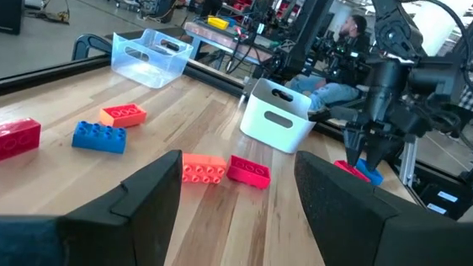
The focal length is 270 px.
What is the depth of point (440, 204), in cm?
73.9
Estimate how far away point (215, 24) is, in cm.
198.2
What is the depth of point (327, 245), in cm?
8.3
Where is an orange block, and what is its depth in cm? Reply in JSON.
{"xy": [204, 167], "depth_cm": 36.3}
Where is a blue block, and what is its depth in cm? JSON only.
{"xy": [96, 136], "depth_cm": 34.6}
